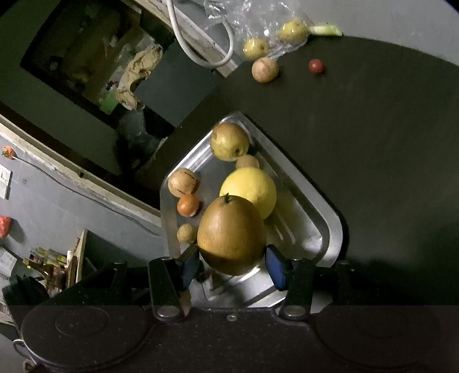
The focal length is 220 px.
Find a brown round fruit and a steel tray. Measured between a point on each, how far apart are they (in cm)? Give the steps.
Brown round fruit: at (231, 231), depth: about 12.4 cm
Steel tray: at (303, 225), depth: about 19.3 cm
Offset in the image plane: about 6.8 cm
Depth offset = 19.3 - 12.4 = 6.9 cm
Total distance = sqrt(offset in the image plane^2 + depth offset^2) = sqrt(6.8^2 + 6.9^2) = 9.7 cm
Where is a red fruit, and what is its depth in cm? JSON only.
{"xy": [316, 66], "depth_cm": 26.0}
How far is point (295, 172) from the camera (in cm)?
20.9
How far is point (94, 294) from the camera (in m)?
0.058
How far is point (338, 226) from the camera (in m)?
0.157
